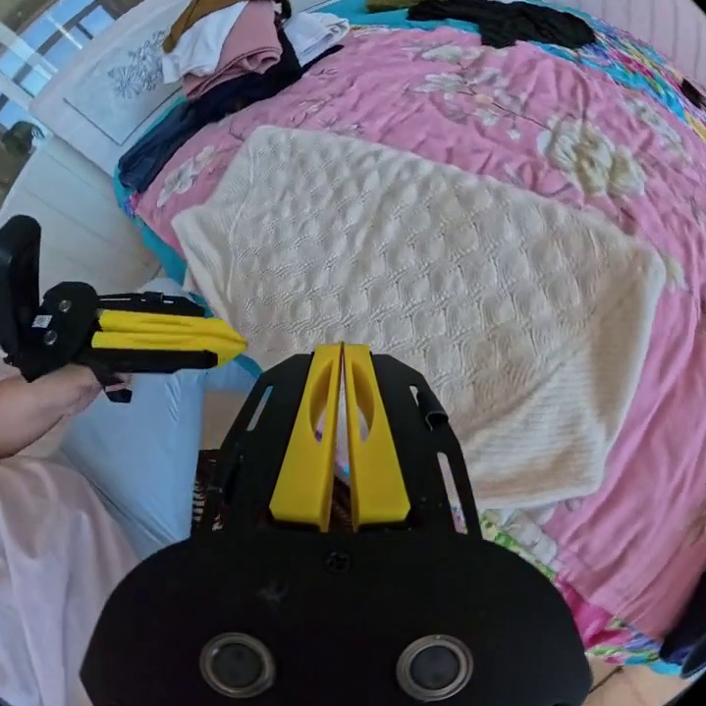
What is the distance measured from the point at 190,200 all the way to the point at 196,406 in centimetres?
31.3

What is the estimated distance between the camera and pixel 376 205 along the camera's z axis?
9.00 inches

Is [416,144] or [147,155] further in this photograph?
[147,155]

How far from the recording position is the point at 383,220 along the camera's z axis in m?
0.23

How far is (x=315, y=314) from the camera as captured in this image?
9.20 inches

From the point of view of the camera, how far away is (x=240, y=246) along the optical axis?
26.8cm

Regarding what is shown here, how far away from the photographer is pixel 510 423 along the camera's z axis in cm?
17.2

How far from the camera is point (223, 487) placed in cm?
6.1

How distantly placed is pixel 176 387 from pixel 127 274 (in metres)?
1.11

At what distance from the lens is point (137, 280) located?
1.03m

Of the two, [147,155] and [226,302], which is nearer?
[226,302]

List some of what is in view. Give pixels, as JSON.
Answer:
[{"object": "white headboard", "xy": [153, 50]}]

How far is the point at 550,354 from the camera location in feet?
0.57

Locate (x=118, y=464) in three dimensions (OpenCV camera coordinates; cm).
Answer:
(-25.8, 12.7, 22.3)

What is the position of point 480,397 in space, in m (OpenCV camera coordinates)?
(0.091, 0.031, 0.183)

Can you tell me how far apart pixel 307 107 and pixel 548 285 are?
16.36 inches

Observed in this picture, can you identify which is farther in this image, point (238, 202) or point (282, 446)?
point (238, 202)

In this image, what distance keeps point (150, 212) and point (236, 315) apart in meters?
0.37
